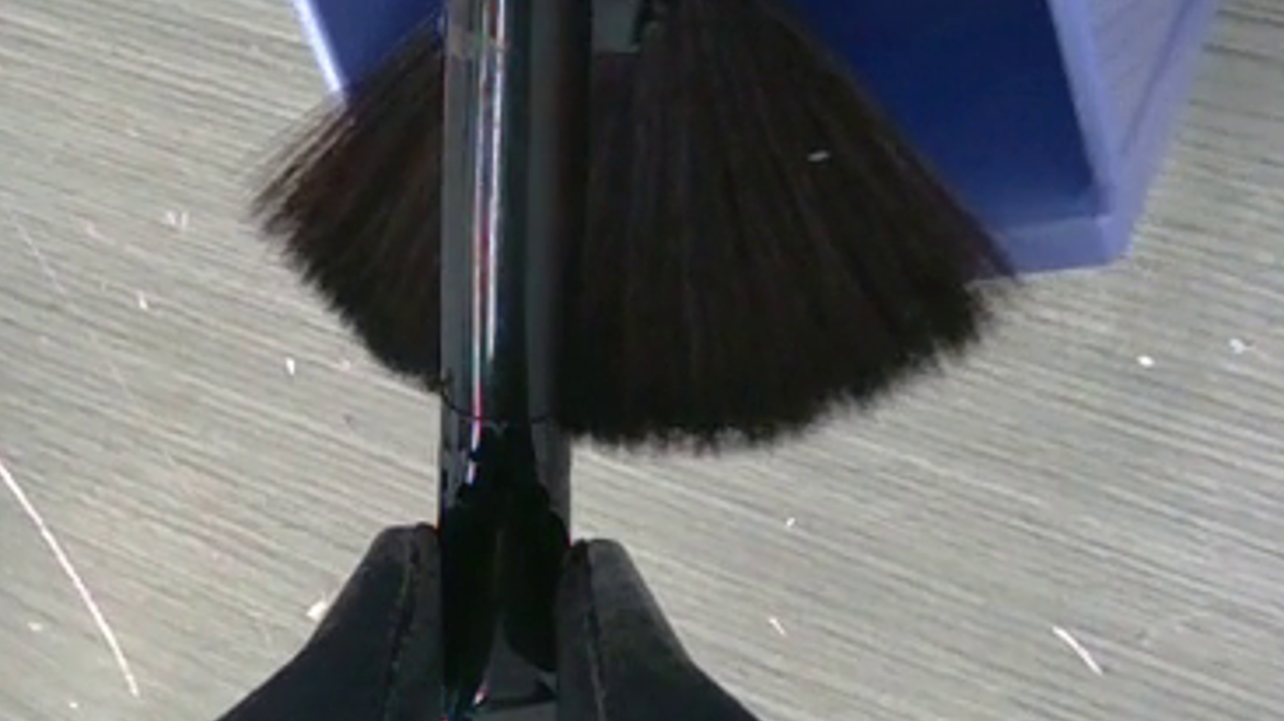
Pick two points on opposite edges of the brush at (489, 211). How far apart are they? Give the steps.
Actual span ≈ 1.1 cm
Edges: (439, 210), (568, 214)
Span in the image = √((568 − 439)² + (214 − 210)²) = 129 px
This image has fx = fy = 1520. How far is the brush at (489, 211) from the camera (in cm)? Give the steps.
Depth = focal length × actual span ÷ span in the image = 1520 × 1.1 ÷ 129 = 13.0 cm
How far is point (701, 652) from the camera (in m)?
0.266
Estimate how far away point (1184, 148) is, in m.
0.188
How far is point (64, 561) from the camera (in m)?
0.345
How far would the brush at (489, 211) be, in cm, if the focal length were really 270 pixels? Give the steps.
Depth = focal length × actual span ÷ span in the image = 270 × 1.1 ÷ 129 = 2.3 cm
